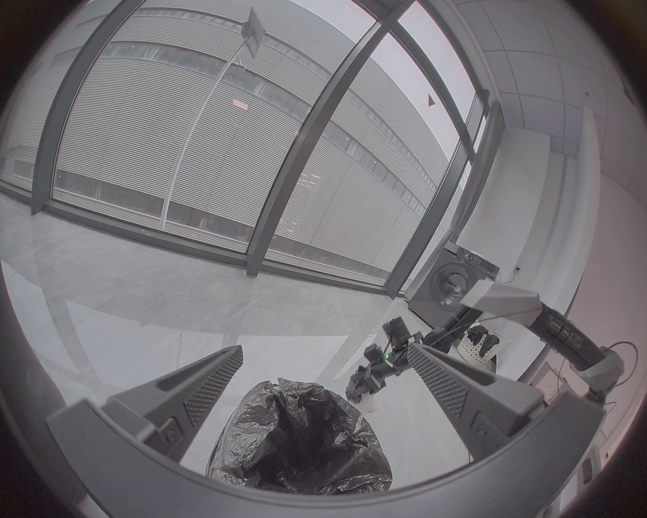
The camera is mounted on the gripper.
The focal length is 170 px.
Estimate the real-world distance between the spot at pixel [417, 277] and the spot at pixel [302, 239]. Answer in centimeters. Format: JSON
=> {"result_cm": 140.3}
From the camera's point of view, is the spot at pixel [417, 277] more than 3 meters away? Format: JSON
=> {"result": false}
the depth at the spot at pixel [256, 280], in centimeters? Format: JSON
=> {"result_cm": 90.2}
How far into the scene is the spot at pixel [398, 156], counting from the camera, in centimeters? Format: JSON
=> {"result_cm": 113.2}
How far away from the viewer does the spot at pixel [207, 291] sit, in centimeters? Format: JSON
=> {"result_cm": 64.0}
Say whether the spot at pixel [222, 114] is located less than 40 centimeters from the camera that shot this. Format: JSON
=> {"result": false}
